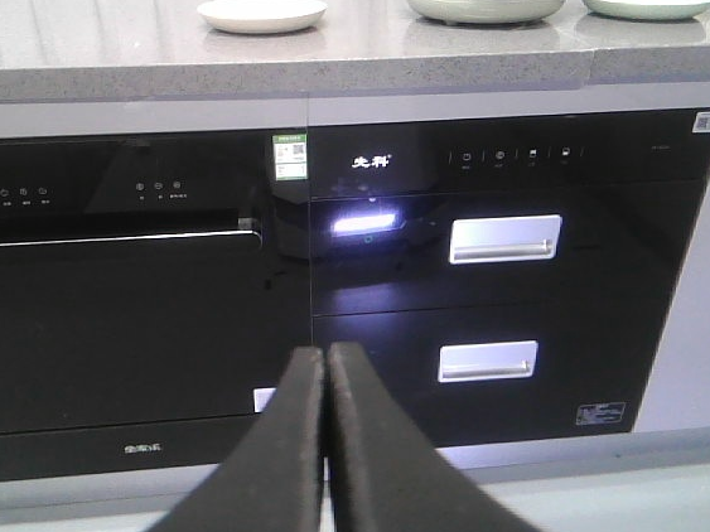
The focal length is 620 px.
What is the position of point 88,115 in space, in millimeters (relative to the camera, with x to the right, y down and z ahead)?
(-333, -188, 767)

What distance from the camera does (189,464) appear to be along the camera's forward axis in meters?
1.115

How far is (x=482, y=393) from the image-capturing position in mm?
1158

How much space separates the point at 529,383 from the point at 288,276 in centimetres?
49.9

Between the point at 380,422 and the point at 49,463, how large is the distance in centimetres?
114.4

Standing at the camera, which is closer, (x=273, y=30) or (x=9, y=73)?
(x=9, y=73)

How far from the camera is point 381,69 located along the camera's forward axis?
780 millimetres

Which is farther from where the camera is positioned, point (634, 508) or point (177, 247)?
point (634, 508)

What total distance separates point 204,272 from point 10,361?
32.7 centimetres

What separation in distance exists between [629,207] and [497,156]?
0.751 feet

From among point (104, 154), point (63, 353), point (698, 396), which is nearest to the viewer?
point (104, 154)

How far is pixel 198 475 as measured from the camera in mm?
1131

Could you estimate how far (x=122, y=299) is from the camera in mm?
910

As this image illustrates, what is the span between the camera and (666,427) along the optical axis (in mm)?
1230

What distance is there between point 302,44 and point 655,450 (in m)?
1.010

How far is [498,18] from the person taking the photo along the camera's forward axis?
893 mm

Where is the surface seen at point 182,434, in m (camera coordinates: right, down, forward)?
(-0.292, 0.284, 1.073)

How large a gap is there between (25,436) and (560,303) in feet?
2.917

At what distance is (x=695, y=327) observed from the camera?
1098 mm

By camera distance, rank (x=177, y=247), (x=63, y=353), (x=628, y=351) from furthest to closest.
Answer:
(x=628, y=351) → (x=63, y=353) → (x=177, y=247)

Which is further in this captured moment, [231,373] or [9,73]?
[231,373]

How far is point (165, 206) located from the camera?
85.0cm

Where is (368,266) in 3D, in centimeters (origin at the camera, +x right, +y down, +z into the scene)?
(2.0, 0.1, 94.8)
